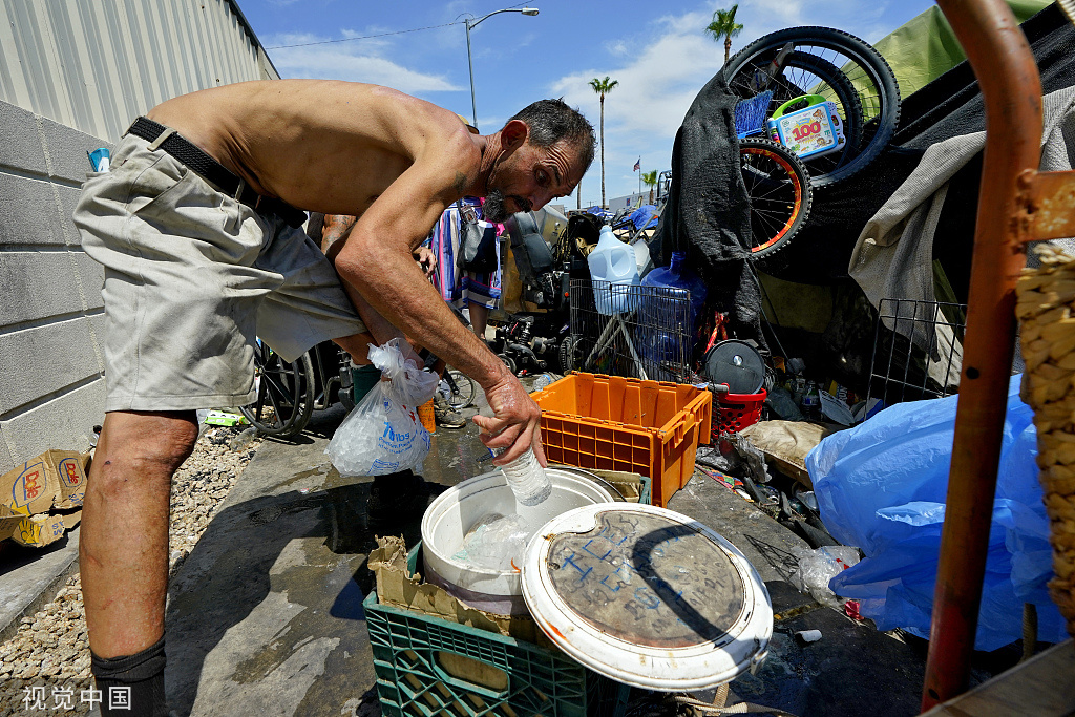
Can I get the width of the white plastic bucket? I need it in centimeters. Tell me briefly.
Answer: Maybe 29.0 centimetres.
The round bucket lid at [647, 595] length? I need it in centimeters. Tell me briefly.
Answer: Roughly 28.5 centimetres at its longest.
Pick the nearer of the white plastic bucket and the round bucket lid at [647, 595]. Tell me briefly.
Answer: The round bucket lid.
